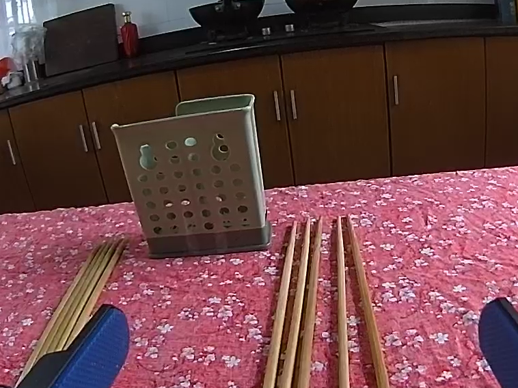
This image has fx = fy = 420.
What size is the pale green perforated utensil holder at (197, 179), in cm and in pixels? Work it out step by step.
Real span ≈ 15.6 cm
Opposite edges: (181, 103), (201, 256)
Span in the image = √((201 - 181)² + (256 - 103)²) = 154 px
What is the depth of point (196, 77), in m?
1.43
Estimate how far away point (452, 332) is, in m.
0.27
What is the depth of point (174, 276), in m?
0.38
